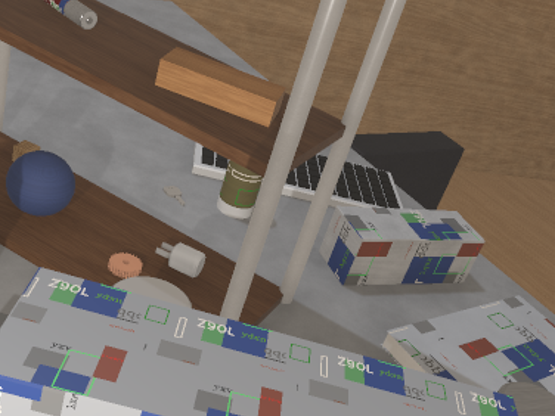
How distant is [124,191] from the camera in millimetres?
886

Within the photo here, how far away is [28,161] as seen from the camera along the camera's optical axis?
74.0cm

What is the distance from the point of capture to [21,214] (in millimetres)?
768

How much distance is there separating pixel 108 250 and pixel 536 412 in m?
0.44

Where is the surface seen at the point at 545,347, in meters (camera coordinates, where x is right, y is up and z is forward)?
(0.305, -0.159, 0.821)

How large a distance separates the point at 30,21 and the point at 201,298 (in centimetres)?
29.9

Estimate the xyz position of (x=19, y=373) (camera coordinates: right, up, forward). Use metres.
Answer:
(-0.075, -0.048, 0.216)

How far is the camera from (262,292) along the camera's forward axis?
77.1 cm

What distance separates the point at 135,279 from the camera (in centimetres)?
56.9

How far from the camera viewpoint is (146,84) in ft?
2.06

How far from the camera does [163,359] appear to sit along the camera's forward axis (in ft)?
0.78

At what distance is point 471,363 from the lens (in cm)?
75.4
